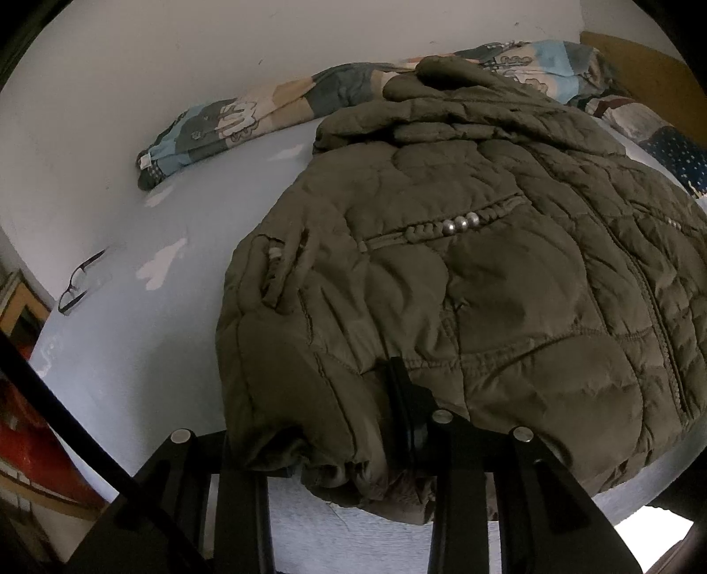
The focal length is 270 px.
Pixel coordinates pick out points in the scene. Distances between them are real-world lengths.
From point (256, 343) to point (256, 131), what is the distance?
754 mm

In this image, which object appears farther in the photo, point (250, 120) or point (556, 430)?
point (250, 120)

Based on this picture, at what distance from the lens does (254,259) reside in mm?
139

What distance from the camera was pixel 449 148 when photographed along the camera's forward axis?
246mm

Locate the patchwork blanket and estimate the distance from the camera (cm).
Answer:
(230,123), 60.4 cm

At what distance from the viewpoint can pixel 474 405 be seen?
102mm

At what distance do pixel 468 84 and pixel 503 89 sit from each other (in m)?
0.055

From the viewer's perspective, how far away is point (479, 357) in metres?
0.112

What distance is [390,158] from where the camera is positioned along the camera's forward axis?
0.842 feet

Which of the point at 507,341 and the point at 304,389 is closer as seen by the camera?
the point at 304,389

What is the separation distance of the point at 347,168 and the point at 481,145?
0.512 ft

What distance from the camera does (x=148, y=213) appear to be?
467 millimetres

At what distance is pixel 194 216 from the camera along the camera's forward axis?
361mm

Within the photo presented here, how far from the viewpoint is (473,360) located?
0.370 feet

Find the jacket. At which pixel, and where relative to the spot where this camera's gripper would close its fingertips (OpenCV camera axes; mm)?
[464,282], offset (61, -41, 7)

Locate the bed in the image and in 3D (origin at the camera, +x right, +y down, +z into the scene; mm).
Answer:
[132, 335], at (-230, 42, 215)

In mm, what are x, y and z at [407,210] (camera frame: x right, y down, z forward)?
(38, -58, 180)

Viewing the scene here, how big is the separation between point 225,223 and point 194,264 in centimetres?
7.4

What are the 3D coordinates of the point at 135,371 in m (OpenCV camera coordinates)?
(-0.198, 0.070, 0.183)

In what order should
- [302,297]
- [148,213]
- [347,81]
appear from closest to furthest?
[302,297]
[148,213]
[347,81]
